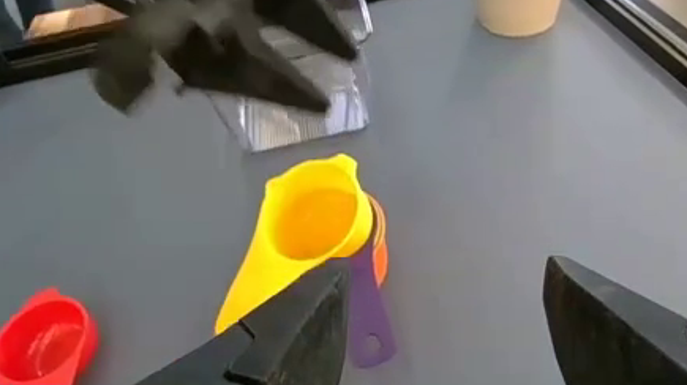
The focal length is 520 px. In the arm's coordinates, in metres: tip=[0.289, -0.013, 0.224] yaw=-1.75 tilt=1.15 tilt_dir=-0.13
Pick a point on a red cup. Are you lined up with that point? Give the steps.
Red cup: pixel (37, 357)
Going straight down, the gripper lands: below the image
Gap right in the image ≈ -0.306 m
Gap up in the image ≈ 0.117 m
Image right, in the arm's axes = (cos(yaw), sin(yaw)) = (cos(-1.75), sin(-1.75)) = (-0.178, -0.984)
Image up, in the arm's axes = (-sin(yaw), cos(yaw)) = (0.984, -0.178)
Move = gap right × image right + gap up × image up = -0.306 × (-0.178, -0.984) + 0.117 × (0.984, -0.178) = (0.170, 0.280) m
Target = tip + move = (0.289, -0.013) + (0.170, 0.280) = (0.459, 0.267) m
Length of the move = √(0.170² + 0.280²) = 0.328 m
Lined up (within 0.02 m)? 0.328 ≥ 0.02, so no
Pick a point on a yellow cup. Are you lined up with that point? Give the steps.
Yellow cup: pixel (313, 223)
Going straight down, the gripper lands: below the image
Gap right in the image ≈ -0.097 m
Gap up in the image ≈ 0.177 m
Image right, in the arm's axes = (cos(yaw), sin(yaw)) = (cos(-1.75), sin(-1.75)) = (-0.178, -0.984)
Image up, in the arm's axes = (-sin(yaw), cos(yaw)) = (0.984, -0.178)
Move = gap right × image right + gap up × image up = -0.097 × (-0.178, -0.984) + 0.177 × (0.984, -0.178) = (0.191, 0.064) m
Target = tip + move = (0.289, -0.013) + (0.191, 0.064) = (0.480, 0.051) m
Length of the move = √(0.191² + 0.064²) = 0.201 m
Lined up (within 0.02 m)? 0.201 ≥ 0.02, so no
